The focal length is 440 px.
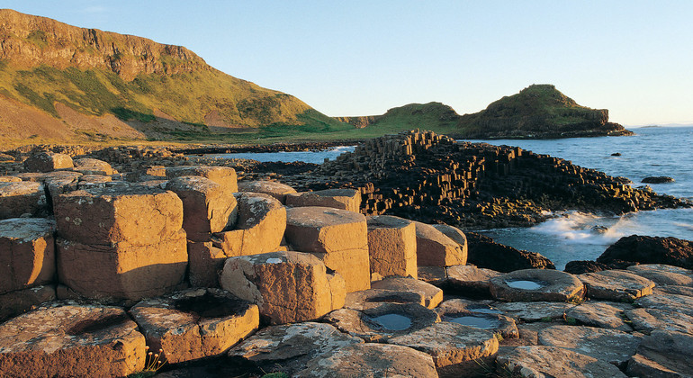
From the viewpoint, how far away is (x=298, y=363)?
4441 millimetres

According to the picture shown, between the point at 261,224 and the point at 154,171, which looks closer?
the point at 261,224

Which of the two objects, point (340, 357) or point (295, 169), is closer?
point (340, 357)

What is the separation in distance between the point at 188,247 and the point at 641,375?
5.37 metres

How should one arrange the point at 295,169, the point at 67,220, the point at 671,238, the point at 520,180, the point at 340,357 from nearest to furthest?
the point at 340,357
the point at 67,220
the point at 671,238
the point at 520,180
the point at 295,169

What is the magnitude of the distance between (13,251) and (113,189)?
136 cm

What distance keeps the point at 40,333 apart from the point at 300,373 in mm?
2701

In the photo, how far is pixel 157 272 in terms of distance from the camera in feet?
18.1

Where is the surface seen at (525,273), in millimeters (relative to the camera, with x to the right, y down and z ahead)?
(3366, 1586, 8297)

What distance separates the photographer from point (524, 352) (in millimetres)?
4637

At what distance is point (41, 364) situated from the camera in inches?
161

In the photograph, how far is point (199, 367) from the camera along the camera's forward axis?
15.0 ft

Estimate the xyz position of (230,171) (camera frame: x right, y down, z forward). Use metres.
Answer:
(-2.18, -0.33, 8.31)

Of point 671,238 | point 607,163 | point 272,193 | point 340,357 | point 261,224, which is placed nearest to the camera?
point 340,357

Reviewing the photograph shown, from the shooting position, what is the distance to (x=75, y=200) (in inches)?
204

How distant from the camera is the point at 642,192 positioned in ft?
84.9

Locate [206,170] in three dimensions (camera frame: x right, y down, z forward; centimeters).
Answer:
(-251, -33, 790)

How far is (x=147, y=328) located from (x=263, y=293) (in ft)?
4.20

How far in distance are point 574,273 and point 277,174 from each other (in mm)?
24852

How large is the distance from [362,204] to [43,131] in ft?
248

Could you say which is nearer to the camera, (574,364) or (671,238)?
(574,364)

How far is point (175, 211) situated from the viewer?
5.66 m

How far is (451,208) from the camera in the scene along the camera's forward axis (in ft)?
70.9
